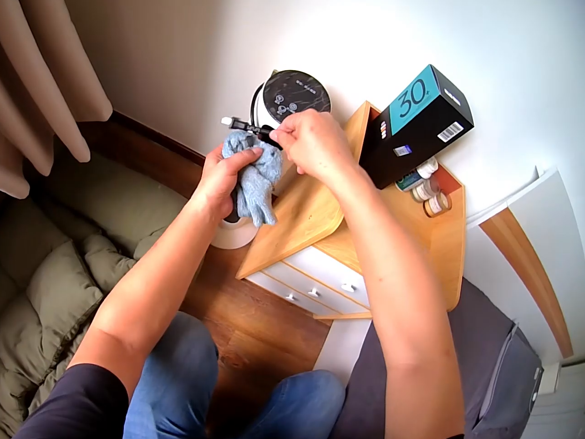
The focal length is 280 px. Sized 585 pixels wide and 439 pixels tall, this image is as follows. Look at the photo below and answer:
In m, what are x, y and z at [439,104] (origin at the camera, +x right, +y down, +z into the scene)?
(0.233, -0.165, 0.357)

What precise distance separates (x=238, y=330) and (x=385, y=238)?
0.671 m

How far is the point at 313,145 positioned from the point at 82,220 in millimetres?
664

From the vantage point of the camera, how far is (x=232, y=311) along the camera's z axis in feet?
2.755

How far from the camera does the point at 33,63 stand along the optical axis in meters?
0.254

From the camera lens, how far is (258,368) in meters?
0.808

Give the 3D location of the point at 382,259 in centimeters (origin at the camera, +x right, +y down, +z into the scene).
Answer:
(10.3, 4.4, 30.4)

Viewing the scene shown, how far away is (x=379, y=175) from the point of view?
0.527 metres

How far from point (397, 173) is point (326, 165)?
244mm

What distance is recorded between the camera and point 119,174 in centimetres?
65.6

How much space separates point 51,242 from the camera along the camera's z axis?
0.523m

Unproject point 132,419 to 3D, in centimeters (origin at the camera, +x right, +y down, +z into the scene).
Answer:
(-22.7, 32.7, 30.6)

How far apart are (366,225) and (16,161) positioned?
72.3cm

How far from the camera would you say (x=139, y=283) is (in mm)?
308

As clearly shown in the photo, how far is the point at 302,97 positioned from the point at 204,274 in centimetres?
60.8

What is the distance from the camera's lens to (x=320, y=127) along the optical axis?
13.25 inches

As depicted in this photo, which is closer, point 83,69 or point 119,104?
point 83,69

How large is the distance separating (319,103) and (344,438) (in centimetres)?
66.6

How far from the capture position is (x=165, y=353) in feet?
1.178
